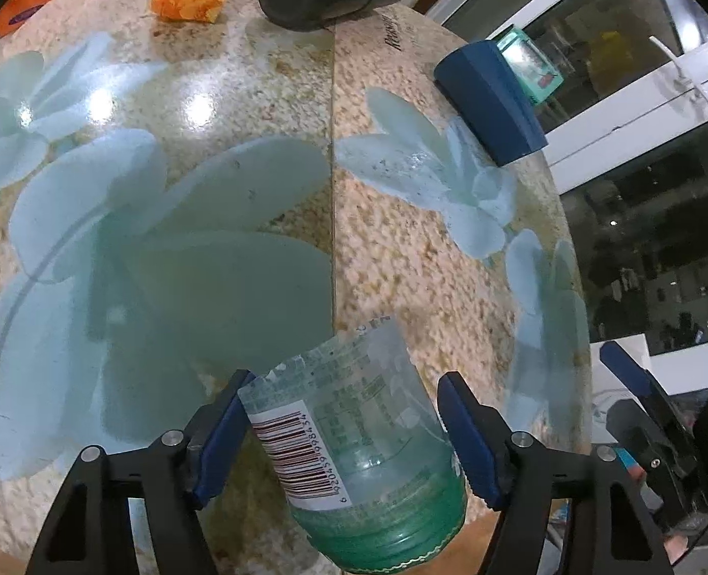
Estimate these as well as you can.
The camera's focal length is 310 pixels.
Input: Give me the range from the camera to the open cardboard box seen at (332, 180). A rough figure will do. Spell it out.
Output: open cardboard box not visible
